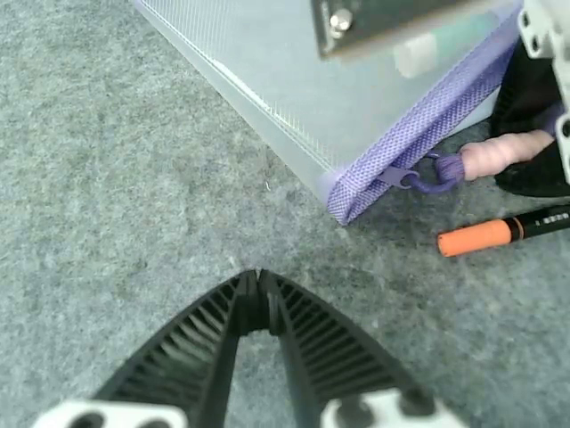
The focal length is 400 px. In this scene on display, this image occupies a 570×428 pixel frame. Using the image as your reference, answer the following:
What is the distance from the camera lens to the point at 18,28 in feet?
0.648

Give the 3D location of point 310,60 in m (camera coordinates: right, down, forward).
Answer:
(0.016, -0.071, 0.193)

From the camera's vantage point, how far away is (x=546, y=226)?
0.164 m

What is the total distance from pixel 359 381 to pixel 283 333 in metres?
0.030

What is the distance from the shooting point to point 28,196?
180mm

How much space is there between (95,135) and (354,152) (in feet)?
0.388

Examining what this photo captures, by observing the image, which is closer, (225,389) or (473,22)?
(225,389)

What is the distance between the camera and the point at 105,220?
0.178 meters

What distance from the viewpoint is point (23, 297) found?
172mm

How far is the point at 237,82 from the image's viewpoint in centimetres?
19.1

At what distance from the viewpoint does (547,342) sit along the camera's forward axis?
165 millimetres

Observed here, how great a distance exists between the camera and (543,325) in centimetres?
16.7

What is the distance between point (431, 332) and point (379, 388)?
0.098 m

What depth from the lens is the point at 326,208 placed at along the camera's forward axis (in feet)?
0.584

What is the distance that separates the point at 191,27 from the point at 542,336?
0.208 metres

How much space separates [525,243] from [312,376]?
133mm

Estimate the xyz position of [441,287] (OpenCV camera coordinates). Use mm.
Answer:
(69, 32, 170)

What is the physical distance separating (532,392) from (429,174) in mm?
97

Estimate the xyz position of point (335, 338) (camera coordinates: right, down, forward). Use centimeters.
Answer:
(1.4, 3.1, 9.7)

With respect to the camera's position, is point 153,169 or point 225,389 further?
point 153,169

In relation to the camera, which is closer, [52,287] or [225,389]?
[225,389]
